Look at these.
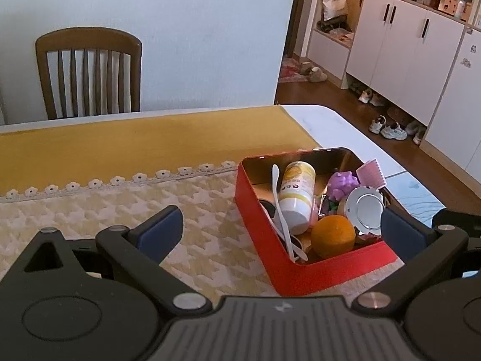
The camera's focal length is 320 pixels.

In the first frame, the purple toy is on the right.
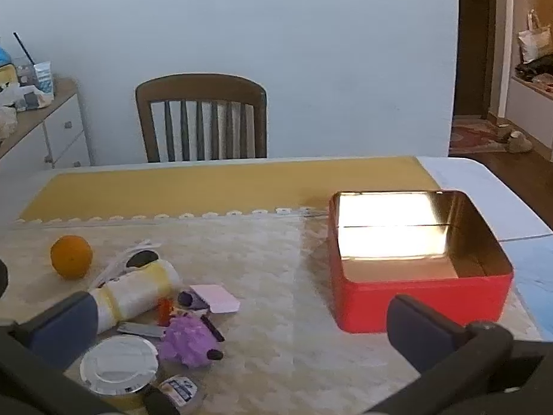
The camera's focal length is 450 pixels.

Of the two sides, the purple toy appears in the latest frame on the left.
